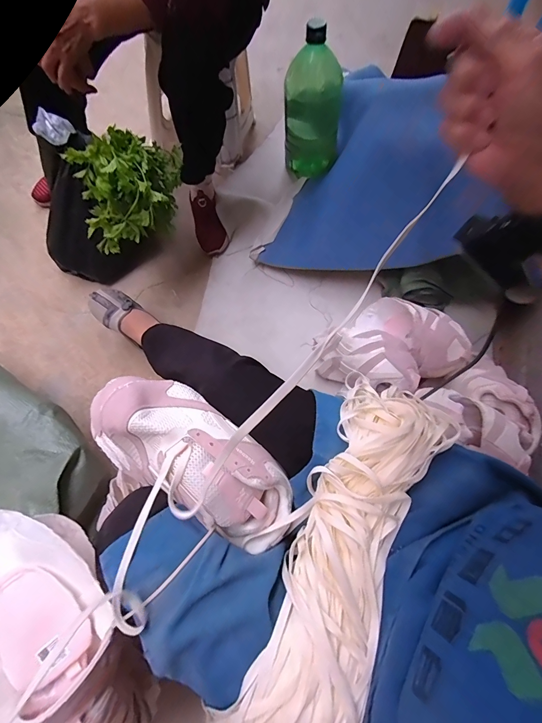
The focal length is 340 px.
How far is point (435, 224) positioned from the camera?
64.1 centimetres

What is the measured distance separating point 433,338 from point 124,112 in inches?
56.48

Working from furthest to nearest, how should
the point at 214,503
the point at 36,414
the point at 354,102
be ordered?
the point at 354,102 → the point at 36,414 → the point at 214,503

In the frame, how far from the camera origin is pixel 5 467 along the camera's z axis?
1.784 feet

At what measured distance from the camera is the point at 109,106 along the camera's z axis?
129.0 centimetres

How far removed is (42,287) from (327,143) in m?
0.938

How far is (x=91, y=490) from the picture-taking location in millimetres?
561

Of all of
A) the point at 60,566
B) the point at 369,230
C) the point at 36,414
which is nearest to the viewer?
the point at 60,566

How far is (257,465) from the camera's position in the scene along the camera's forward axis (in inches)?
14.86

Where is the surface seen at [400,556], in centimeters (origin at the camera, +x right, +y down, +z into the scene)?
(12.2, 18.3, 31.7)

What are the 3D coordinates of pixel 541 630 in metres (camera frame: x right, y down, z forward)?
(0.158, 0.158, 0.197)

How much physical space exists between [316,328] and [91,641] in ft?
2.361

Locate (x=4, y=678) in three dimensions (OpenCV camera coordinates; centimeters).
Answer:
(-28.4, 33.8, 35.9)

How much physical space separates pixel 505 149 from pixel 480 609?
32.2cm

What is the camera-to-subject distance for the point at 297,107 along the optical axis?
36.84 inches

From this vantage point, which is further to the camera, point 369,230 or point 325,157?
point 325,157

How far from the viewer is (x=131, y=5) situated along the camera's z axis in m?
0.549

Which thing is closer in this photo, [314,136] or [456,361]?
[456,361]

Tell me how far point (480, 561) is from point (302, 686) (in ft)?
0.586

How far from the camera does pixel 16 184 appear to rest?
1025 mm

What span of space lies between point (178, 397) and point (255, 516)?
0.521 ft

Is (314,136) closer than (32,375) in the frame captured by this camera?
No

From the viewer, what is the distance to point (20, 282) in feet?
2.862
